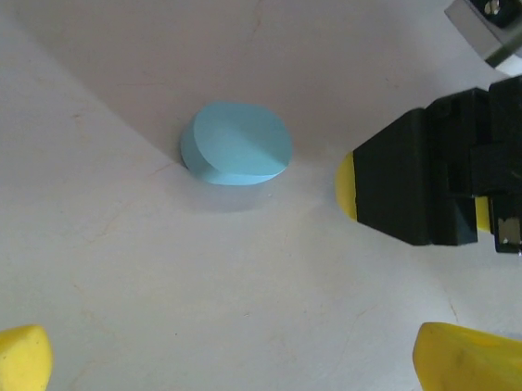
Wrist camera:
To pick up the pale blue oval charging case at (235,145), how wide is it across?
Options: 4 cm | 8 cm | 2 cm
4 cm
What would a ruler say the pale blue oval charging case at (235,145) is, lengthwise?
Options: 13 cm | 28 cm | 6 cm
6 cm
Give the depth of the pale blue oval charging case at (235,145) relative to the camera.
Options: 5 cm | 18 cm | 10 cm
18 cm
